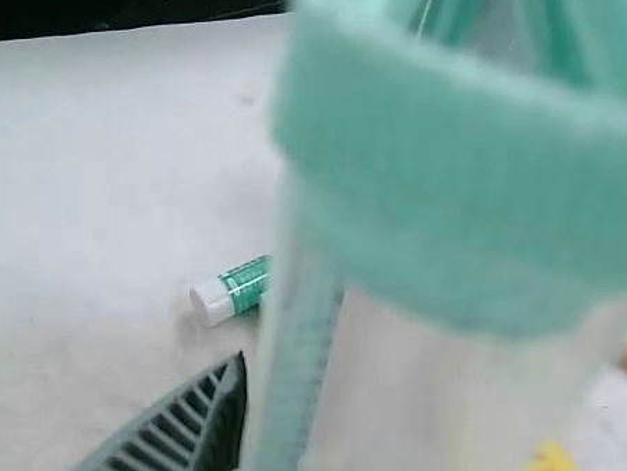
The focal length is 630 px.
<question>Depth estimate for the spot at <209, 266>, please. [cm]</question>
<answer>30.7 cm</answer>
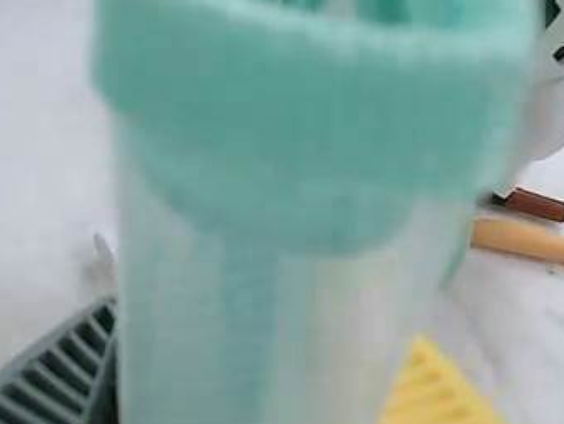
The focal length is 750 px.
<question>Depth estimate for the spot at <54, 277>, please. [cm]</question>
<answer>28.8 cm</answer>
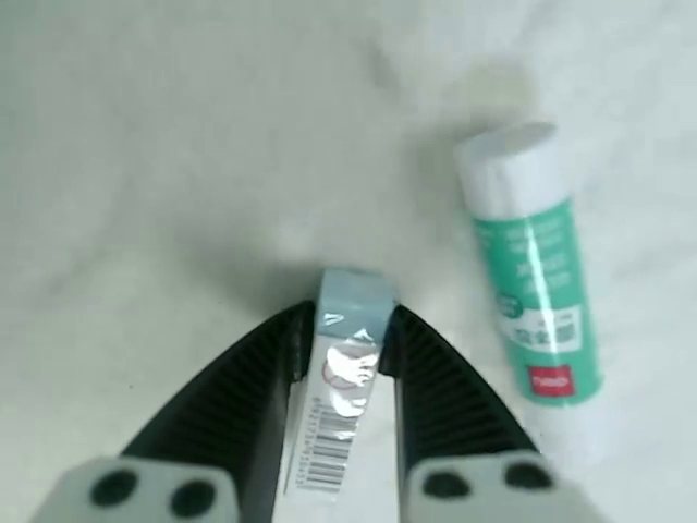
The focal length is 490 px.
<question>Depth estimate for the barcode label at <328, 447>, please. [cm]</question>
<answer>13.0 cm</answer>
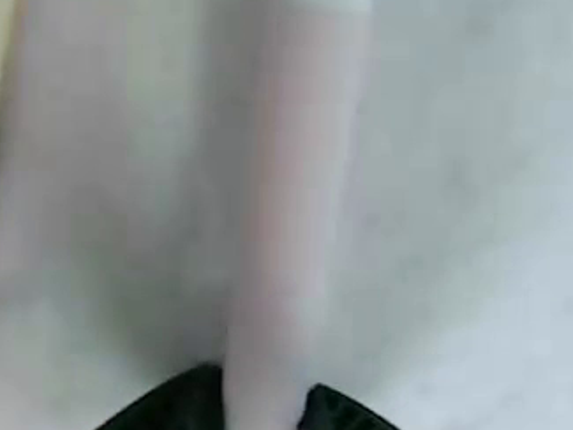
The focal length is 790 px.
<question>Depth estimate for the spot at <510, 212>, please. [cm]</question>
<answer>13.4 cm</answer>
